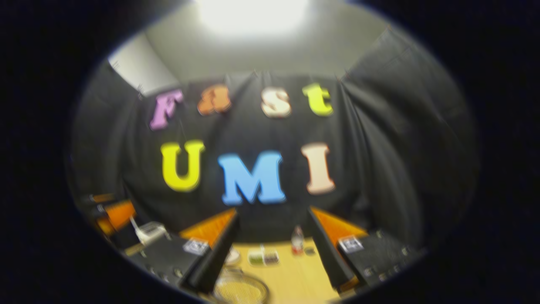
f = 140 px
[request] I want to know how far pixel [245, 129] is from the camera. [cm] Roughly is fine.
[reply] 79
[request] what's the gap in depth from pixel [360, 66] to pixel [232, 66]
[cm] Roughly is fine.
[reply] 95
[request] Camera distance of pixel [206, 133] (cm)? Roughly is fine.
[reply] 75
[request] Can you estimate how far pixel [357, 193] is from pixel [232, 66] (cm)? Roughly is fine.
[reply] 248
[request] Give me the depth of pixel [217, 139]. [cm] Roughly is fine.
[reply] 77
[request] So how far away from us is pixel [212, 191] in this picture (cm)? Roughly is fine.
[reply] 72
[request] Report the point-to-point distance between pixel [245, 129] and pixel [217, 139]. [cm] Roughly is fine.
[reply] 18
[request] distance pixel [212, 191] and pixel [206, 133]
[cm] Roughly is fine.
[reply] 39
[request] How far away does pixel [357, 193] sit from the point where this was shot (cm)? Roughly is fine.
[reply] 73
